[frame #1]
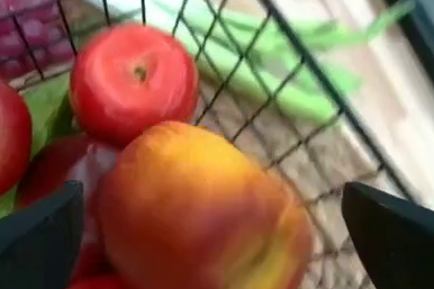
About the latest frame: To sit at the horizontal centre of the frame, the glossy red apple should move right.
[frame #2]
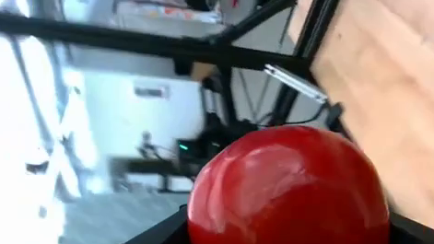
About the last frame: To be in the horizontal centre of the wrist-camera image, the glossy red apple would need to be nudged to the left.
